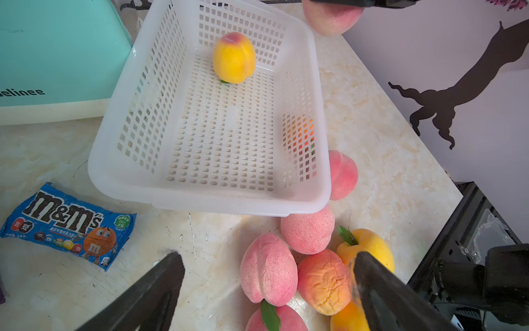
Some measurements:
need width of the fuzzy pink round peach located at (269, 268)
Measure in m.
Approximately 0.07 m.
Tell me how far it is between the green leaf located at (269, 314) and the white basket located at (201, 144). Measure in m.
It comes to 0.24 m.
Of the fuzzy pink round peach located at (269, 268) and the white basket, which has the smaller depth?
I'd say the fuzzy pink round peach.
